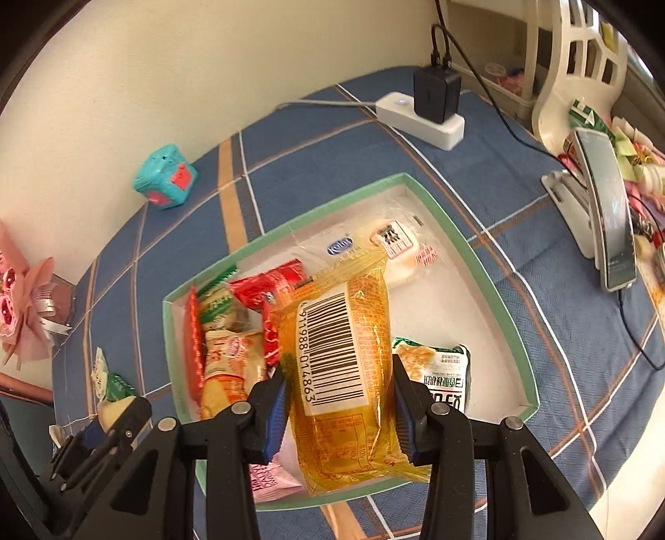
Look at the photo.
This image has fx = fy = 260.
- Which would the camera see as farther away: pixel (166,399) or pixel (394,387)?
= pixel (166,399)
- Which would the camera see as farther away: pixel (552,291) or pixel (442,411)?
= pixel (552,291)
- Which would the camera see as farther away: pixel (255,482) or pixel (337,171)?
= pixel (337,171)
- i need the depth for pixel (512,201)
Use inches.
= 8.2
- So how far is pixel (166,399) from pixel (552,291)? Use inches.
= 16.7
- What's the straight distance from pixel (394,387) over to pixel (512,201)? Use inches.
= 9.4
- what is distance between pixel (337,171) and pixel (255,482)
Use inches.
= 12.4
